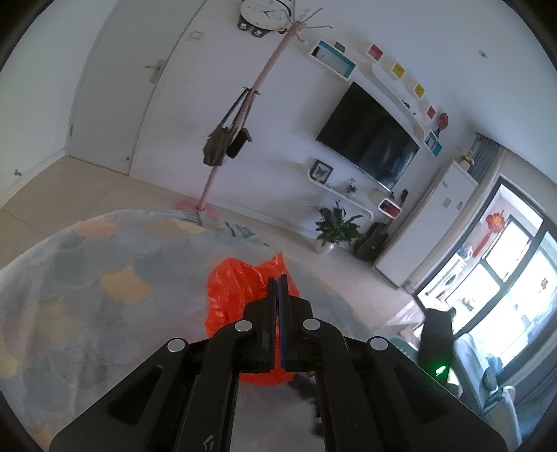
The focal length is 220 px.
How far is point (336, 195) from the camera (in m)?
1.99
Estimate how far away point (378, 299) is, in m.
1.93
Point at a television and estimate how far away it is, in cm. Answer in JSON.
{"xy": [360, 130], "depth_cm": 158.4}
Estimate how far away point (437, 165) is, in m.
1.98
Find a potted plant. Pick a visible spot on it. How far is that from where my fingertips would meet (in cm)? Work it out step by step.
Where the fingertips would meet: at (278, 285), depth ~ 13.1 cm
Potted plant: at (335, 229), depth ~ 184.8 cm
Ahead = object depth - fingertip depth = 184.8 - 13.1 = 171.7 cm
Right of the fingertips ~ 49.7 cm
Down from the fingertips ~ -3.2 cm
Total distance = sqrt(ahead**2 + right**2 + down**2) = sqrt(171.7**2 + 49.7**2 + (-3.2)**2) = 178.8 cm
